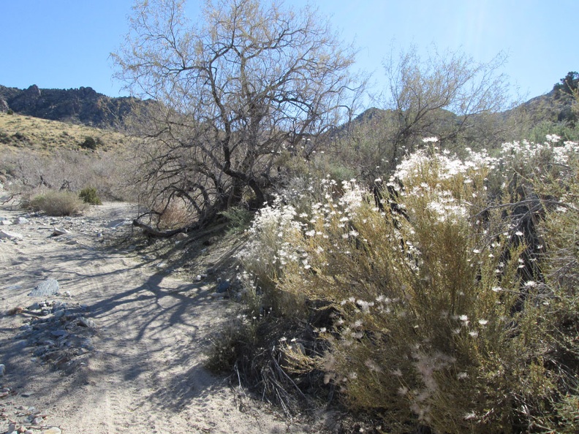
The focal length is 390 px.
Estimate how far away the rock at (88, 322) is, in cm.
477.3
